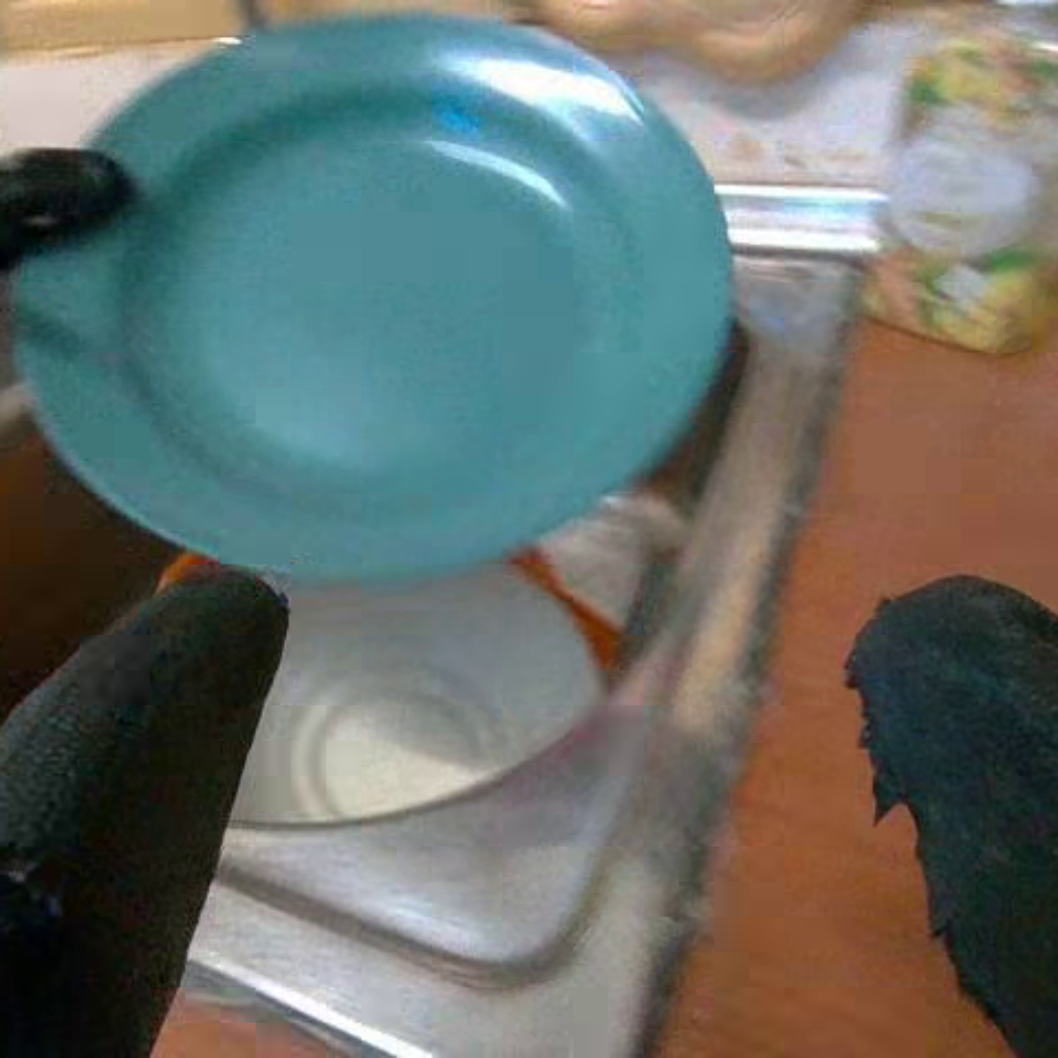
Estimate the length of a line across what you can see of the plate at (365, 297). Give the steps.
Real span ~ 22.6 cm
Opposite edges: (14, 316), (733, 278)
Span in the image = sqrt((733 - 14)**2 + (316 - 278)**2) = 720 px
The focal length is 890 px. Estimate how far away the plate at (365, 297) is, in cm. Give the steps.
Depth = focal length * real span / span in the image = 890 * 22.6 / 720 = 27.9 cm
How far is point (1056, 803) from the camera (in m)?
0.068
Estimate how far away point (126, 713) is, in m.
0.070
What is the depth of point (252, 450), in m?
0.276
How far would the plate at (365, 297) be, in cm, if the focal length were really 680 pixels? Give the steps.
Depth = focal length * real span / span in the image = 680 * 22.6 / 720 = 21.3 cm
